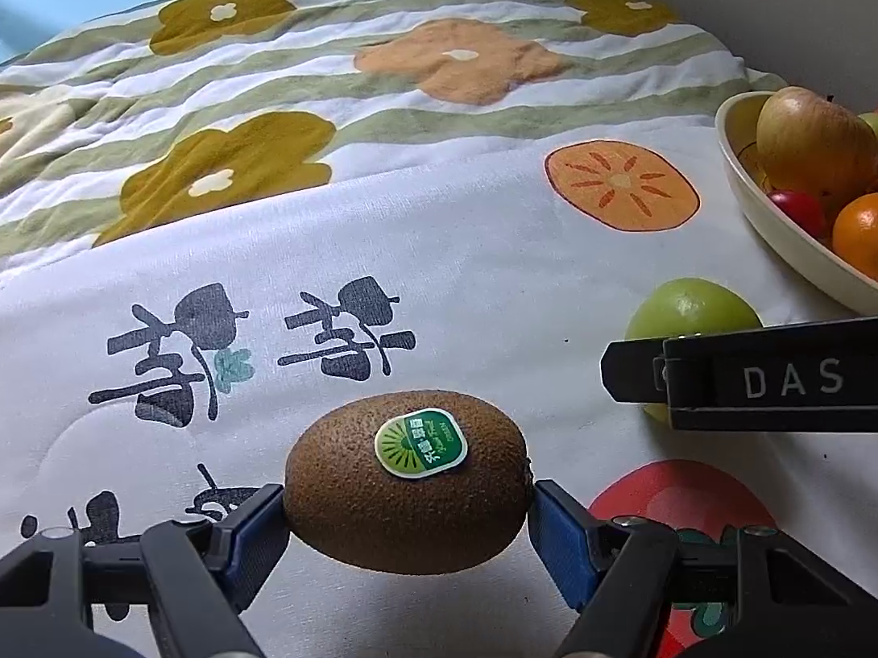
### In the real world, how wide is the kiwi?
A: 9 cm
B: 6 cm
C: 2 cm
D: 4 cm
B

### What's the distance from my viewpoint to the kiwi?
A: 22 cm
B: 13 cm
B

### What's the distance to the green apple near x=682, y=307 from the camera position?
A: 19 cm
B: 32 cm
C: 56 cm
A

### Ranking the red cherry tomato near x=803, y=208 and the flowered quilt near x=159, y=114 by distance from the camera, which comes out farther?
A: the red cherry tomato
B: the flowered quilt
B

